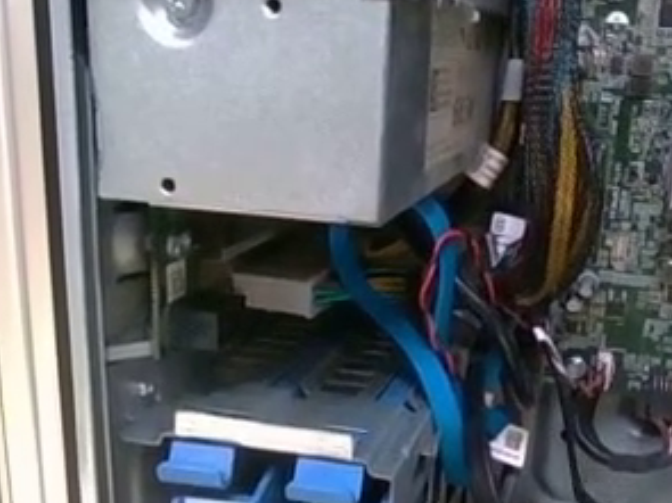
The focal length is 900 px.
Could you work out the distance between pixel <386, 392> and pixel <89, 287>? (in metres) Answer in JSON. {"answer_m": 0.079}
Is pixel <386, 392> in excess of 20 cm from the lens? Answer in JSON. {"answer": true}
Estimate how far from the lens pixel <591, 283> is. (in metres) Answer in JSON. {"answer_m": 0.304}
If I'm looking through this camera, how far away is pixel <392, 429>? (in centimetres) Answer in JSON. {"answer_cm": 22.2}
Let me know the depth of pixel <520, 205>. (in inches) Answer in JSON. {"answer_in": 11.4}
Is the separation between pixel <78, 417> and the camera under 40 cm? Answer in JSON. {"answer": true}
